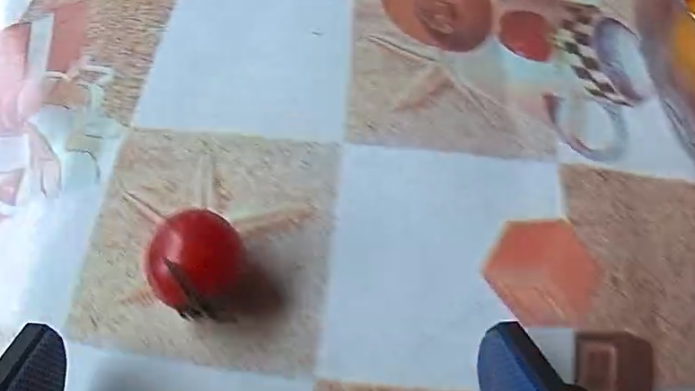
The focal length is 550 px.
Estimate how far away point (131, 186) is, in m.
0.150
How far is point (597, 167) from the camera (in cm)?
14.2
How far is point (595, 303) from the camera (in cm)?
12.1
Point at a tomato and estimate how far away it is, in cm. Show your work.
Position in the image: (193, 255)
Endpoints: (177, 211), (211, 313)
Size in the image = √((211 − 177)² + (313 − 211)²) = 108 px
Physical size ≈ 2.4 cm
Depth = focal length × physical size / size in the image = 550 × 2.4 / 108 = 12.2 cm
